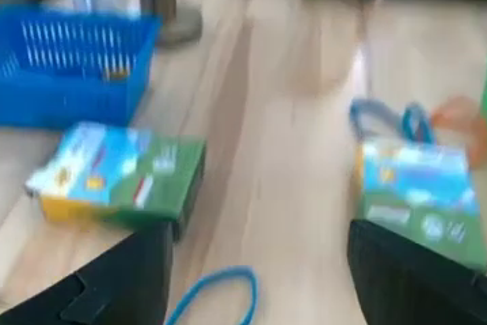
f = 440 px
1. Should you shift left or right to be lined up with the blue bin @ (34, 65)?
left
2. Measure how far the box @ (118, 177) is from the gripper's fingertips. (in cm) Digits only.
20.0
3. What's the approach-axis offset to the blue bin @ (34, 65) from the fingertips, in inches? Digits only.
13.4
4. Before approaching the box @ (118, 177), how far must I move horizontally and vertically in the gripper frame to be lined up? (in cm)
8.0 to the left, 5.2 down
